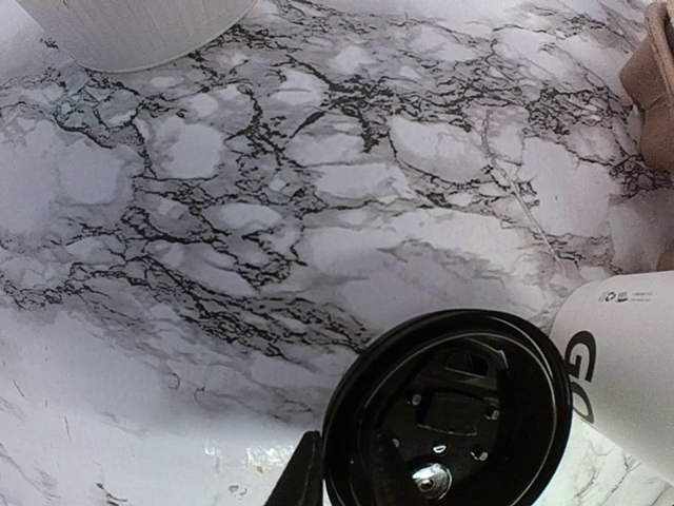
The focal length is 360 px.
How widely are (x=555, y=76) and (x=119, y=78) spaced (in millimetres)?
195

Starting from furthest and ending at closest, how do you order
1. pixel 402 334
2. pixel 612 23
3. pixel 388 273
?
pixel 612 23, pixel 388 273, pixel 402 334

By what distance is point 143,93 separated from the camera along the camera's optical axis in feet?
0.369

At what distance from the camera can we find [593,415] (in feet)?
0.328

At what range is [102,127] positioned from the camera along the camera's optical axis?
110 millimetres

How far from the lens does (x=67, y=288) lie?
0.356 feet

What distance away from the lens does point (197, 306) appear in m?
0.115

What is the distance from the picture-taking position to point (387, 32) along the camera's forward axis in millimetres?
125

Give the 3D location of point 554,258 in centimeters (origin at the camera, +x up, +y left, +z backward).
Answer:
(0.0, -9.0, -13.3)

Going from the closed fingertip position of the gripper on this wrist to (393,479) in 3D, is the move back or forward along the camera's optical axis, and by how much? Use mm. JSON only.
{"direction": "back", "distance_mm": 26}

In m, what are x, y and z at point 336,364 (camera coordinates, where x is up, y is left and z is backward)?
(-0.037, 0.002, -0.121)

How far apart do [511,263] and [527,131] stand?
5.8 centimetres

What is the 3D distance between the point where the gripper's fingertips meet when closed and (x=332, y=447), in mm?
6

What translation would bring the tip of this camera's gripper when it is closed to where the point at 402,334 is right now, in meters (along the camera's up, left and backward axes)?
(0.031, -0.017, -0.010)

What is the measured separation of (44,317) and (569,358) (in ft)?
0.680

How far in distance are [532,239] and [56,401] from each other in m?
0.209

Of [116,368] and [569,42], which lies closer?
[116,368]

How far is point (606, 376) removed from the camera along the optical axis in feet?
0.303

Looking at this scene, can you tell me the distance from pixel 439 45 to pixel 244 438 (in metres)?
0.174

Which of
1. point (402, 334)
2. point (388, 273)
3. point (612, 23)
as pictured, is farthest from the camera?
point (612, 23)

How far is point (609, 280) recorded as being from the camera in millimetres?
116

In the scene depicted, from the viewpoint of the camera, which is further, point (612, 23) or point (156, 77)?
point (612, 23)

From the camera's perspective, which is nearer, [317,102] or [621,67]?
[317,102]

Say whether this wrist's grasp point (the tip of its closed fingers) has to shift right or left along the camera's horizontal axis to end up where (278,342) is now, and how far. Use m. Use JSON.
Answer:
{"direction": "left", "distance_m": 0.023}

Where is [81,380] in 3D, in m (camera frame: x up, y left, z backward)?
(-0.047, 0.103, -0.109)

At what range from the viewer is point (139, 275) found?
4.44 inches

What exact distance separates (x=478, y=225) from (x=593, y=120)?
0.304 feet
